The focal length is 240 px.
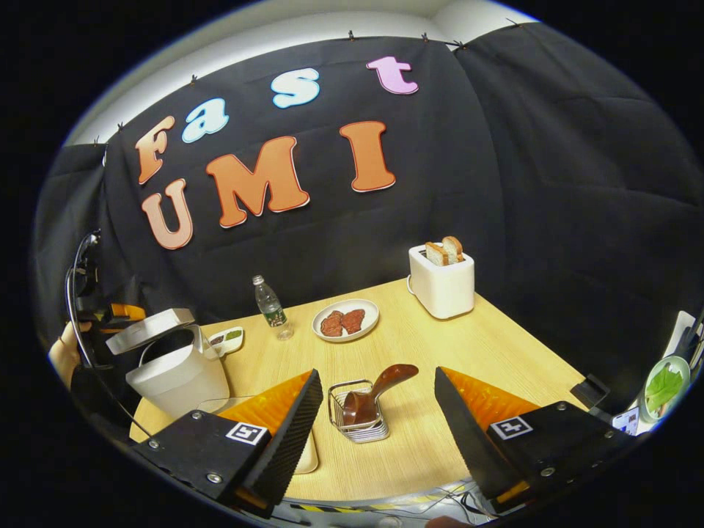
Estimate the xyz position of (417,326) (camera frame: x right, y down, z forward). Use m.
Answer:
(0.166, 0.182, 0.565)

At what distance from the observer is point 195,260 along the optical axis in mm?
825

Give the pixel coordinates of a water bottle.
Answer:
(270, 306)

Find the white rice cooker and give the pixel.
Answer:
[181,375]

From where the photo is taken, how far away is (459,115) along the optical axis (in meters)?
0.701

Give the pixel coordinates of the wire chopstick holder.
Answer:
[360,430]

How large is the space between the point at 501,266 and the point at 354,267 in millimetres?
685

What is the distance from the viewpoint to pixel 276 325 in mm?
657

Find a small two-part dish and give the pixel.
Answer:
[226, 338]

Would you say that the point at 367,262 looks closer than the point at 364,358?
No

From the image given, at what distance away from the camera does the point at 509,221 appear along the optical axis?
811 millimetres

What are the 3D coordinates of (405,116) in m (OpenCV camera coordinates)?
(0.186, -0.630, 0.705)

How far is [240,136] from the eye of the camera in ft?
2.246

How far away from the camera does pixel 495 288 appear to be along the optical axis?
3.183 feet

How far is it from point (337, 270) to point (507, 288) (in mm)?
776

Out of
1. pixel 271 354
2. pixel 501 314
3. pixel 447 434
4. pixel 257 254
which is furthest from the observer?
pixel 257 254

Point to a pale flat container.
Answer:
[306, 456]

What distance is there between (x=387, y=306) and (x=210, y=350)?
533mm

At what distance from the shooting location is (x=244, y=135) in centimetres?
68.6

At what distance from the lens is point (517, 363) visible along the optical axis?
1.099ft

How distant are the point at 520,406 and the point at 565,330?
935 millimetres

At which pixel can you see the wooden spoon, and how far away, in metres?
(378, 389), 0.273 metres

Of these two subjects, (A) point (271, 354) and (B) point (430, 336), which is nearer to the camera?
(B) point (430, 336)
